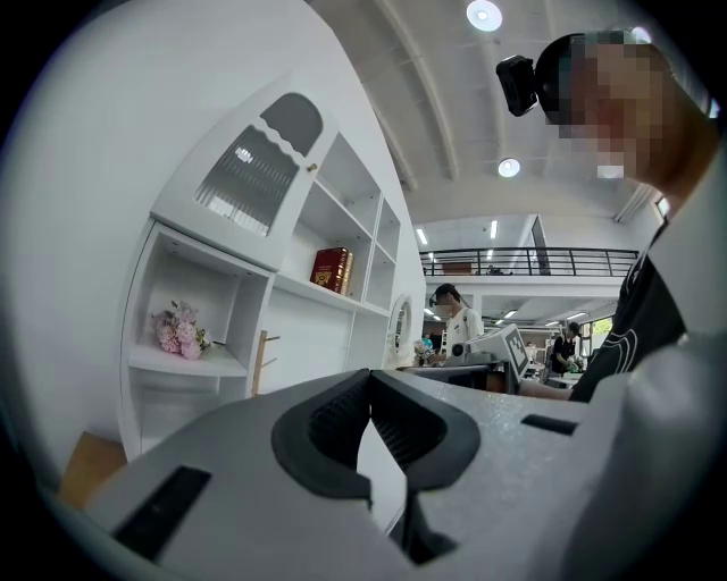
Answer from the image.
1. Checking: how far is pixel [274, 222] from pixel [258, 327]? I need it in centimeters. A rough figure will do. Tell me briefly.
Pixel [274, 222] and pixel [258, 327] are 25 centimeters apart.
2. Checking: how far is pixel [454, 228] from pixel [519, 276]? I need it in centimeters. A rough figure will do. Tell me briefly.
Pixel [454, 228] and pixel [519, 276] are 287 centimeters apart.
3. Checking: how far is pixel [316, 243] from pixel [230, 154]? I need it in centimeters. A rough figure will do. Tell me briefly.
Pixel [316, 243] and pixel [230, 154] are 55 centimeters apart.
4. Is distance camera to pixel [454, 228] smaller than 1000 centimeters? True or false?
True.
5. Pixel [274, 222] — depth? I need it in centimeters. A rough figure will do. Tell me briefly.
The camera sees pixel [274, 222] at a depth of 36 centimeters.
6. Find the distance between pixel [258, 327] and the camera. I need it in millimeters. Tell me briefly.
From the lens, pixel [258, 327] is about 353 millimeters away.
